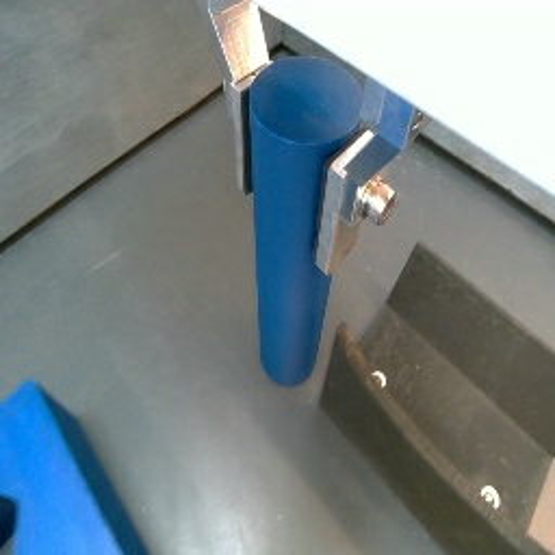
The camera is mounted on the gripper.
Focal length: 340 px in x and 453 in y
### quick q: pixel (495, 358) under 30 cm from the cam?
(a) Yes (b) No
(a) Yes

### Which is closer to where the photo was taken from, pixel (443, 432) or pixel (48, 254)?
(a) pixel (48, 254) (b) pixel (443, 432)
(b) pixel (443, 432)

### Along the viewing direction, how far away is pixel (209, 337)?
(a) 24.7 cm (b) 15.3 cm
(a) 24.7 cm

### What distance separates pixel (202, 350) from the camera?
(a) 24.2 cm (b) 15.1 cm (c) 38.9 cm (d) 9.4 cm
(a) 24.2 cm

### depth check: pixel (211, 428) vs pixel (48, 256), which is farther
(a) pixel (48, 256) (b) pixel (211, 428)
(a) pixel (48, 256)

